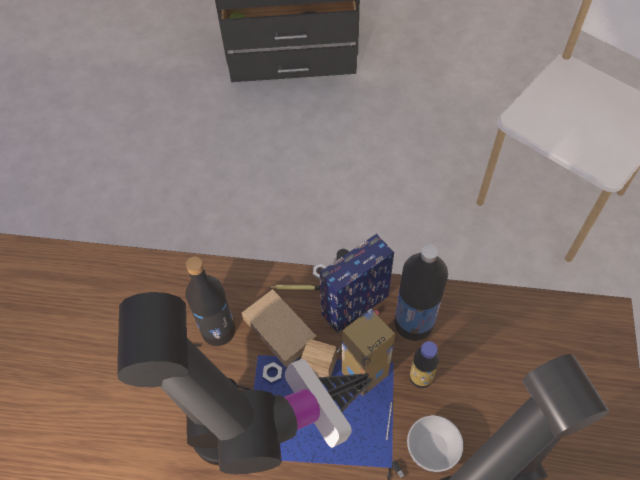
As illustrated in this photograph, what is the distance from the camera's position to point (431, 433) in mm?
1381

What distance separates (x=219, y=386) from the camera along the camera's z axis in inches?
39.49

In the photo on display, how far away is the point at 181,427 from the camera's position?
140.5 cm

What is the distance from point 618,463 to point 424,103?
1826mm

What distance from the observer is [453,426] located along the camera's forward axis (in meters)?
1.354

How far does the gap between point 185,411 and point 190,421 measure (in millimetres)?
88

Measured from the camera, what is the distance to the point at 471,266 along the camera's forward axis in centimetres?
244.4

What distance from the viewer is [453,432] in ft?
4.468

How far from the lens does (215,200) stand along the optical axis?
2623 millimetres

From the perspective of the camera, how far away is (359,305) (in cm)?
147.0

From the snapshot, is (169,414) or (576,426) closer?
(576,426)

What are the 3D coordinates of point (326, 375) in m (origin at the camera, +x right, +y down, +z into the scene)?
(0.014, 0.282, 1.419)

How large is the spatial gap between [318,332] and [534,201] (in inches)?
54.97

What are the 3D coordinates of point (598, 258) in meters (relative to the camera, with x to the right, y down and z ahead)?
(1.001, 0.066, 2.449)

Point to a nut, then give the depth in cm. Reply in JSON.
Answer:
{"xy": [270, 368], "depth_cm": 145.4}

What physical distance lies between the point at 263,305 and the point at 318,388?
1.281 feet

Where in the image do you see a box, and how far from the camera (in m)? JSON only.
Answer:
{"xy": [278, 327], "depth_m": 1.477}

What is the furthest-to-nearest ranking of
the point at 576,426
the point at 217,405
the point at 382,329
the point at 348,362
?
1. the point at 348,362
2. the point at 382,329
3. the point at 217,405
4. the point at 576,426

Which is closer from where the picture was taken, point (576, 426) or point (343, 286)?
point (576, 426)
